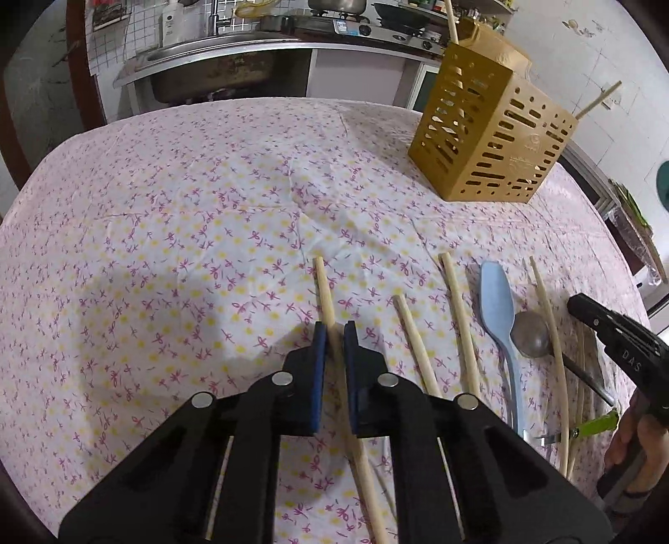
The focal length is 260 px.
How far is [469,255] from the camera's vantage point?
0.173 metres

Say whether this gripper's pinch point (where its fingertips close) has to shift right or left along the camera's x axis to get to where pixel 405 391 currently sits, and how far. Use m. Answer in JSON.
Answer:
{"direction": "right", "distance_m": 0.021}

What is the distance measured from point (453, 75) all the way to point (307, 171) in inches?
5.90

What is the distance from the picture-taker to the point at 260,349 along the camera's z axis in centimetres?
11.7

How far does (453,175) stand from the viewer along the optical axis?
192 millimetres

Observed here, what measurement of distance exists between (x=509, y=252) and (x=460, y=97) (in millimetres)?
136

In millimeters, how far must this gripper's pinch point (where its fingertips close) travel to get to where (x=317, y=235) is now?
61

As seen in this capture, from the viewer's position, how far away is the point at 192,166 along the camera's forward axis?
0.176 metres

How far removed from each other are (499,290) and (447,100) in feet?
0.521

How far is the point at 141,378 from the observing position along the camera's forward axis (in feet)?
0.306

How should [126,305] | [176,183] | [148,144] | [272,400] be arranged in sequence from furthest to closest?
[148,144] → [176,183] → [126,305] → [272,400]

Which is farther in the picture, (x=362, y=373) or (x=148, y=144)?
(x=148, y=144)

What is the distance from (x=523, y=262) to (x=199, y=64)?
88.2cm

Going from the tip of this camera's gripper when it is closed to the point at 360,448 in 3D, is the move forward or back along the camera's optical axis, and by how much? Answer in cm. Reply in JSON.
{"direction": "back", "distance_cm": 3.3}

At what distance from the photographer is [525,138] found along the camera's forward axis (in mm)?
157

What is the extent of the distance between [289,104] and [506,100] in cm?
23.5

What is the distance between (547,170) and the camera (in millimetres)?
202

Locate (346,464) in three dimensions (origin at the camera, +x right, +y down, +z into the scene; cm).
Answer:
(0.6, 9.1, 9.3)

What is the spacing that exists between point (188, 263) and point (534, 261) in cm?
27.5

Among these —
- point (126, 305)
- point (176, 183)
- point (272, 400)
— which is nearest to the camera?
point (272, 400)

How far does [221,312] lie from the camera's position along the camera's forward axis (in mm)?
123

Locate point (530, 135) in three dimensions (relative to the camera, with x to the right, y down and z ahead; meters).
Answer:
(0.172, -0.114, 0.155)

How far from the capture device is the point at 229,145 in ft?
0.643

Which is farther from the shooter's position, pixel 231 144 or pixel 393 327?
pixel 231 144

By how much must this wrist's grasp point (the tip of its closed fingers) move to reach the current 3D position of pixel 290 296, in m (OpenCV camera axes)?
(-0.023, -0.019, 0.004)

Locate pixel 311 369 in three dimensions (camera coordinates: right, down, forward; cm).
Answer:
(-0.8, 3.4, 8.1)

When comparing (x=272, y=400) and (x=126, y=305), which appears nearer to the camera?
(x=272, y=400)
